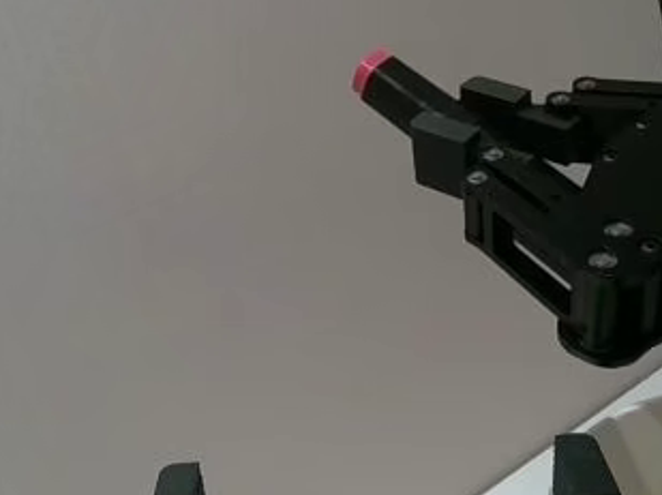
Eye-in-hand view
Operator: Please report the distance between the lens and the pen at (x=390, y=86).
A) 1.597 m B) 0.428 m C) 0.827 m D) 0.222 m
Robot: D
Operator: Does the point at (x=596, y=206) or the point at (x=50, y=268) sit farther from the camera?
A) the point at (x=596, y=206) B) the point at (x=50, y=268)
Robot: B
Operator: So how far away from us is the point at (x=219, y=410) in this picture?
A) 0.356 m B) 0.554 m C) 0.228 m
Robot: A
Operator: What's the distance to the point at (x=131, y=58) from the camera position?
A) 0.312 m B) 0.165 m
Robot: A
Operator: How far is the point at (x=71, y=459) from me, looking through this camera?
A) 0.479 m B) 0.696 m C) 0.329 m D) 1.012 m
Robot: C
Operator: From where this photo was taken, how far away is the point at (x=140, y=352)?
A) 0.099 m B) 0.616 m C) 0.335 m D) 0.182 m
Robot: C
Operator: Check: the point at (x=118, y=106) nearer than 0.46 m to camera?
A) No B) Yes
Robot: B
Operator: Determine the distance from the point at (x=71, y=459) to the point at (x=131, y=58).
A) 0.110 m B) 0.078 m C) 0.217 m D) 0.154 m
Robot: D
